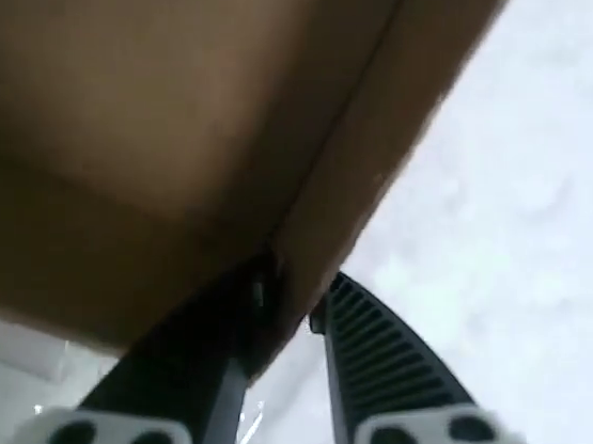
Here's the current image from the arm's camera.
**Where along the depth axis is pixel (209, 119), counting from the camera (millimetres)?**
137

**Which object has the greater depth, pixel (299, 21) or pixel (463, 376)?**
pixel (463, 376)

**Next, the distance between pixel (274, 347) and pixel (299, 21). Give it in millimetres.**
83

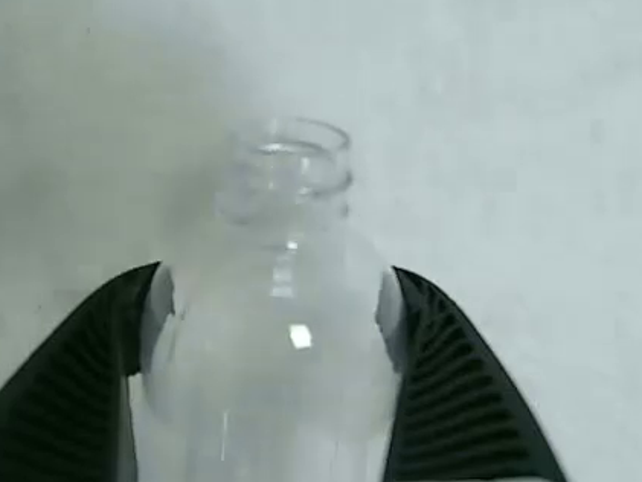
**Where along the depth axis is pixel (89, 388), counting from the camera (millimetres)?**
98

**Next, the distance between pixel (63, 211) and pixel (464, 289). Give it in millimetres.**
81

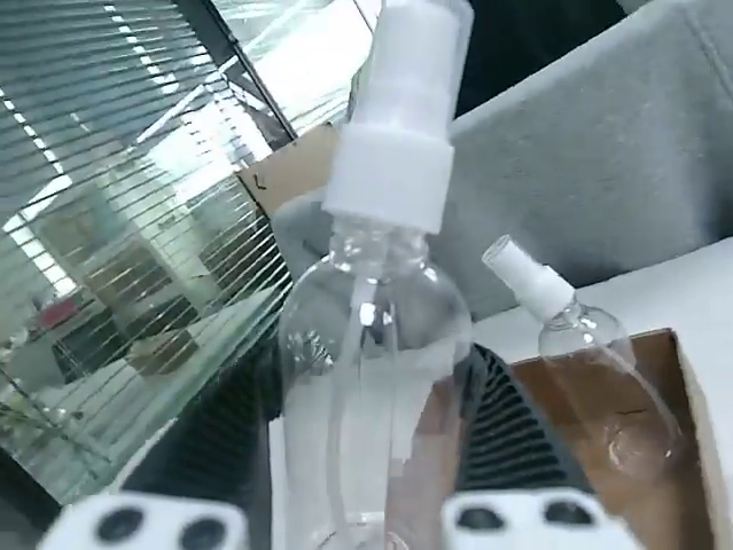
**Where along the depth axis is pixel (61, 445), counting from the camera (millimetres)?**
648

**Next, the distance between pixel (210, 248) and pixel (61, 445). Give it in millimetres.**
426

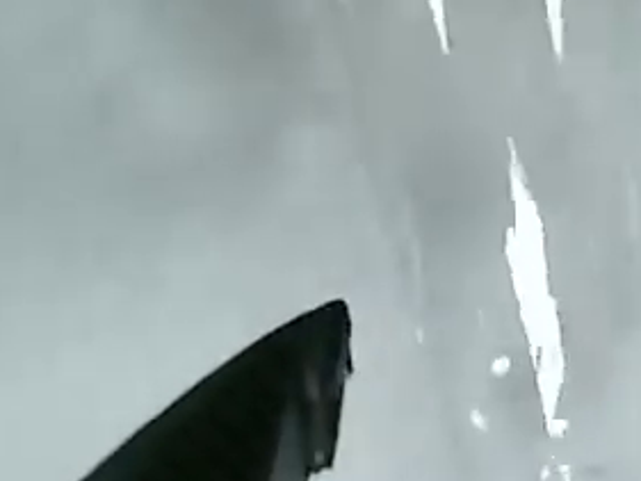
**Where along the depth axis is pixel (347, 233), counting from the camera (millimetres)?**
162

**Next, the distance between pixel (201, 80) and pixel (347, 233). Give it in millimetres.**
33

